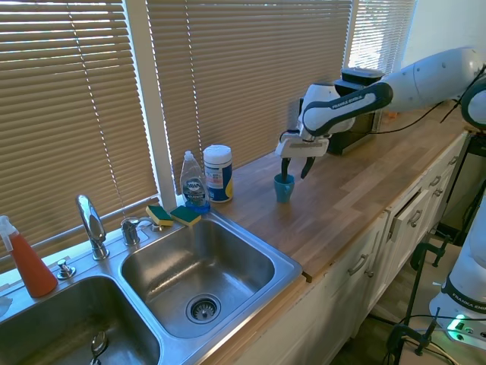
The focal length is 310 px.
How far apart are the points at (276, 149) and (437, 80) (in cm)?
49.4
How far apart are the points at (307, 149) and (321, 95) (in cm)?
19.6
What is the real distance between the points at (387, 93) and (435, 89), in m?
0.10
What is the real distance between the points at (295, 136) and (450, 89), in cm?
45.1
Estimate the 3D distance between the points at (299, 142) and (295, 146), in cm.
1.8
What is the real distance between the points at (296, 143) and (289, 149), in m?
0.03
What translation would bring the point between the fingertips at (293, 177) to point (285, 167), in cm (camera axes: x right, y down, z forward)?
-3.6, -3.4, -5.8
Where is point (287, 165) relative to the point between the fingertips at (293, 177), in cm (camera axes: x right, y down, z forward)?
-3.1, -4.2, -6.1
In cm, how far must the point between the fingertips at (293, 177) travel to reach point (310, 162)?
8.4
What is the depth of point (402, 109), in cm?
75.9
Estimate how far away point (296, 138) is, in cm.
101.7
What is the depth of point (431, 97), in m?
0.70
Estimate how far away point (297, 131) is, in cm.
102.0
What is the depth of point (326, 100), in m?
0.94
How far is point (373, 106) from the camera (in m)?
0.76
